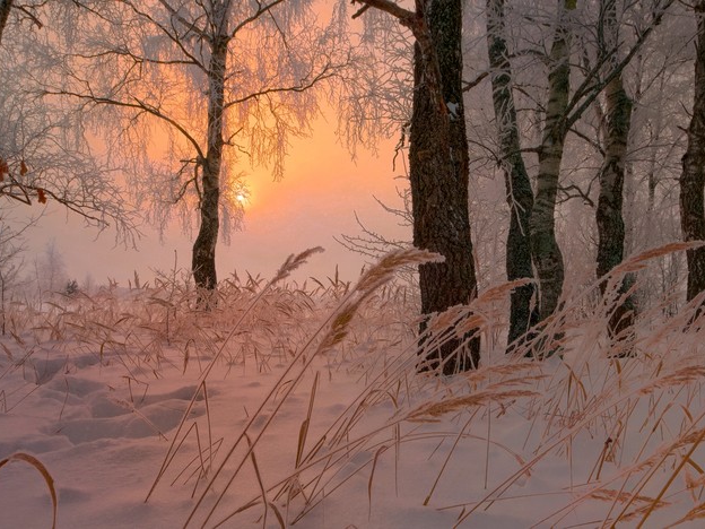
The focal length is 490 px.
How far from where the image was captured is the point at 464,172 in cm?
359

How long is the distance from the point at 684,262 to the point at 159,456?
1448 centimetres

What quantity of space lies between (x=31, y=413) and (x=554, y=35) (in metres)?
5.65

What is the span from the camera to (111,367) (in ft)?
10.8

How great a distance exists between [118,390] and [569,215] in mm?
12499

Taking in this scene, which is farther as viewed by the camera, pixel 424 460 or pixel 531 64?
pixel 531 64

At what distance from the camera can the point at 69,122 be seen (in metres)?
9.09

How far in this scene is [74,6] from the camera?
8535 mm

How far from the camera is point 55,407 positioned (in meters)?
2.38

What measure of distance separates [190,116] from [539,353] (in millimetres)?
9500

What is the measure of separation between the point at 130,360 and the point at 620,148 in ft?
18.5

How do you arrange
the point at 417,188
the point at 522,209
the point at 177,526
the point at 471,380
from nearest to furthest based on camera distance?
the point at 177,526 → the point at 471,380 → the point at 417,188 → the point at 522,209

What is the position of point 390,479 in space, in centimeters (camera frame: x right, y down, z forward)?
(12, 68, 156)

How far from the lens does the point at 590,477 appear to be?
1.58 m

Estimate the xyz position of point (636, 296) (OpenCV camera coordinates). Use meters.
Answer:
(5.54, 0.63, 9.62)

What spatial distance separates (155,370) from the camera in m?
3.21

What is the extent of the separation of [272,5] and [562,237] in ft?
25.6

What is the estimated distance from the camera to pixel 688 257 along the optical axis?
19.4 ft

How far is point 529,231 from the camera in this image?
538 cm

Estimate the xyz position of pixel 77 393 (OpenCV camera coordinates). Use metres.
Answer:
(-1.51, 0.71, 2.70)

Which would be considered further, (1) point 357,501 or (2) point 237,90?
(2) point 237,90

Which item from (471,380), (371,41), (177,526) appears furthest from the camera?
(371,41)

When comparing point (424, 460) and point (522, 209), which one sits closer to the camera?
point (424, 460)
